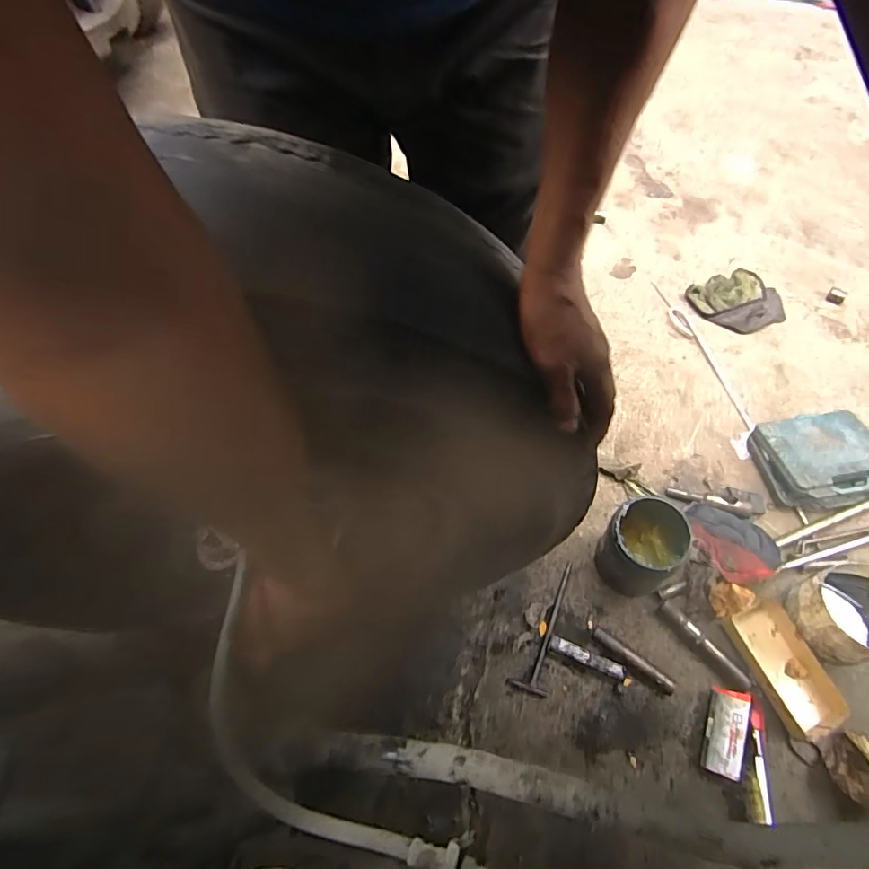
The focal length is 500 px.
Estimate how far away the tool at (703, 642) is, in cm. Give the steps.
Opposite edges: (659, 604), (750, 692)
True size across the view ~ 22.8 cm
Apparent size = sqrt((750 - 659)**2 + (692 - 604)**2) = 127 px
Depth = focal length * true size / apparent size = 500 * 22.8 / 127 = 89.8 cm
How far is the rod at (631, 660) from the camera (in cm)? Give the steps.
Opposite edges: (588, 629), (675, 690)
True size across the view ~ 18.8 cm
Apparent size = sqrt((675 - 588)**2 + (690 - 629)**2) = 106 px
Depth = focal length * true size / apparent size = 500 * 18.8 / 106 = 88.7 cm
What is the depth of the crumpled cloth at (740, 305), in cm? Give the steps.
Opposite edges: (686, 301), (782, 301)
True size across the view ~ 24.8 cm
Apparent size = 782 - 686 = 96 px
Depth = focal length * true size / apparent size = 500 * 24.8 / 96 = 129.2 cm
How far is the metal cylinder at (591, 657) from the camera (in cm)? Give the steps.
Opposite edges: (550, 642), (626, 676)
True size across the view ~ 14.7 cm
Apparent size = sqrt((626 - 550)**2 + (676 - 642)**2) = 83 px
Depth = focal length * true size / apparent size = 500 * 14.7 / 83 = 88.6 cm
